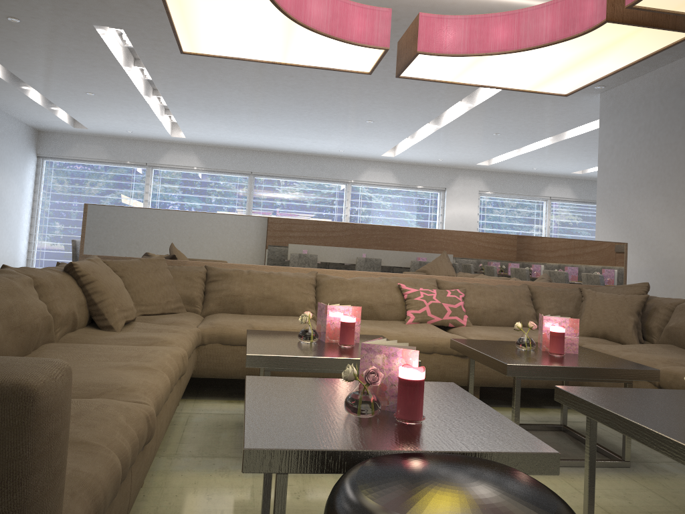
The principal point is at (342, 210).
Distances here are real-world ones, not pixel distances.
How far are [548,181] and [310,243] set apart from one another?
27.5 feet

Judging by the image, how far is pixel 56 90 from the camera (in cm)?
702

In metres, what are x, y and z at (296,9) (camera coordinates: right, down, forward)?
(-0.22, -0.96, 2.84)

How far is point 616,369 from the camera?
2362 mm

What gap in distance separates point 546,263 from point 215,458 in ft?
9.24

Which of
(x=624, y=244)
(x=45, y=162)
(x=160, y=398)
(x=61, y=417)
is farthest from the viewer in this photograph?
(x=45, y=162)

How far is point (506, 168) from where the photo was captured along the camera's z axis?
10.6 metres

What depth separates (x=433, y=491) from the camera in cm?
91

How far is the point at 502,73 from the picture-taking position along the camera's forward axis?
3.47 metres

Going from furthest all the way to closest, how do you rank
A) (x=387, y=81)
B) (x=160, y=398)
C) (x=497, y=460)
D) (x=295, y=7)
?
1. (x=387, y=81)
2. (x=295, y=7)
3. (x=160, y=398)
4. (x=497, y=460)

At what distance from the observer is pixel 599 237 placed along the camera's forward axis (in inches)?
219

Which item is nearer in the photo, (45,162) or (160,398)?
(160,398)

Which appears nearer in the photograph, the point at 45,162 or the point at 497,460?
the point at 497,460

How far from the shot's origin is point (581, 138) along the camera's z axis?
307 inches

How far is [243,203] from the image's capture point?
34.3 feet

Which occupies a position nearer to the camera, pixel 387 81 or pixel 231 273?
pixel 231 273

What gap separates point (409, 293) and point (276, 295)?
2.66ft

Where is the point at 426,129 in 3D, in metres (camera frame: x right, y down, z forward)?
(1.18, -1.14, 8.33)

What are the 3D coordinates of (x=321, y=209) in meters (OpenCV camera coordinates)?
(-0.38, -0.02, 10.67)

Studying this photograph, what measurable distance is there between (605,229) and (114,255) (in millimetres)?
4252

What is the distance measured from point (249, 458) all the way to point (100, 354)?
1.10m

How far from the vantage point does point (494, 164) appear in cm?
1024

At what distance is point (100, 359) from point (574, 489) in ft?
5.69
